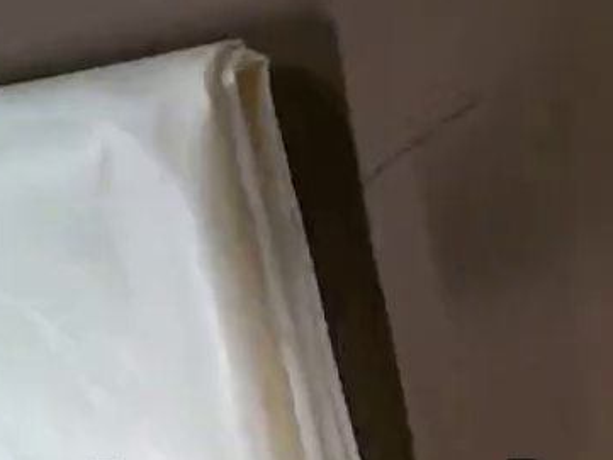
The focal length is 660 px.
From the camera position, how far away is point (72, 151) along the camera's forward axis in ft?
0.640

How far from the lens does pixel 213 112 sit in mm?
165

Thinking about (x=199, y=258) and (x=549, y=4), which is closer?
(x=549, y=4)

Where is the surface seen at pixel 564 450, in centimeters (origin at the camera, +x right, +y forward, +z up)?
(7.4, 18.2, -6.3)

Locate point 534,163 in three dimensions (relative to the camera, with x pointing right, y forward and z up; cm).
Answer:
(5.6, 15.8, 1.6)

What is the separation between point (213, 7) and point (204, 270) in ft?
0.237

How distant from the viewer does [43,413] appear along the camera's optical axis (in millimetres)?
267

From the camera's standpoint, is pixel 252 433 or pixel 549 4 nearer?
pixel 549 4

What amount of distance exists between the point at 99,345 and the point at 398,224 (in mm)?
119

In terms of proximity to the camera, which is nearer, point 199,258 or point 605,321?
point 605,321

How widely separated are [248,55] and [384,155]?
0.043 meters

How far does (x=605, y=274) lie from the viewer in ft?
0.522

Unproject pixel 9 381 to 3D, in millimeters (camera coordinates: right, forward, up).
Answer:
(-117, 269, -60)

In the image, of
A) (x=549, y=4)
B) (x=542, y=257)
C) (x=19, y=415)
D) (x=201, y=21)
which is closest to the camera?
(x=549, y=4)

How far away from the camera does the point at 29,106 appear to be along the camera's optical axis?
20.0 centimetres

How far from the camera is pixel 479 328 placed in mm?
180

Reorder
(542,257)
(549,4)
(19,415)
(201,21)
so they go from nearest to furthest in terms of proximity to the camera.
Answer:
(549,4) → (542,257) → (201,21) → (19,415)

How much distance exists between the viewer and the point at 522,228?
0.540ft

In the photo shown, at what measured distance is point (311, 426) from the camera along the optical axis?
19.6cm

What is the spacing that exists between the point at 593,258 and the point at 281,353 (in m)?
0.089

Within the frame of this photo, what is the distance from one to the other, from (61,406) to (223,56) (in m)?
0.164

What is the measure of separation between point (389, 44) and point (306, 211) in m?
0.055

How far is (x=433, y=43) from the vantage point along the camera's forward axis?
0.520 ft
